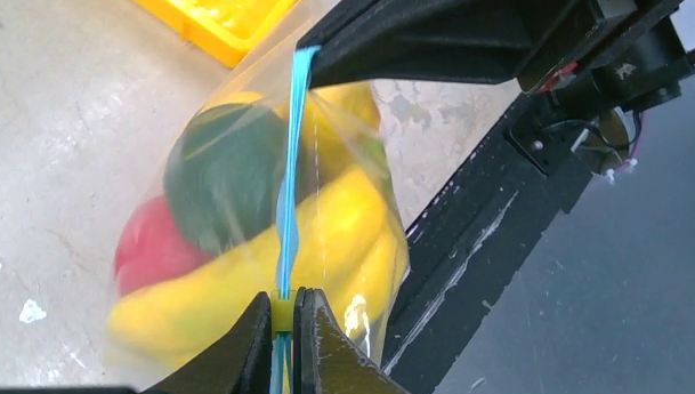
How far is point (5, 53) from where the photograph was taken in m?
0.380

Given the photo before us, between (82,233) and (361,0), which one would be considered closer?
(361,0)

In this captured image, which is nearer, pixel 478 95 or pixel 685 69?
pixel 685 69

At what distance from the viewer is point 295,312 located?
0.129 metres

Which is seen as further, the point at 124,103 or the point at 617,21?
the point at 124,103

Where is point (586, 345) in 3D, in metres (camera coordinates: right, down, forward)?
(0.245, 0.153, 0.513)

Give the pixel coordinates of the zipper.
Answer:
(289, 182)

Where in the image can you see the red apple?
(151, 250)

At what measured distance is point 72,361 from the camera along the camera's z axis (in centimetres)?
34.9

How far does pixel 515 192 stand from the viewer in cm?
52.4

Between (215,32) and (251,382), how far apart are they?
359mm

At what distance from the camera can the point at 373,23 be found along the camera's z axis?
0.162 m

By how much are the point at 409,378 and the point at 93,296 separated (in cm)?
27.4

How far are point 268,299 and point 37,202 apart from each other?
0.324 metres

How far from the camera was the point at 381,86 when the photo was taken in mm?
502

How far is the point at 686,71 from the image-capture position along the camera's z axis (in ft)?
1.418

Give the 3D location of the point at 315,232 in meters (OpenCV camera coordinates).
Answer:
(-0.012, 0.013, 0.180)

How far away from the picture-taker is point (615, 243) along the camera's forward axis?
55.8cm

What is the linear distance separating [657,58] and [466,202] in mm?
205
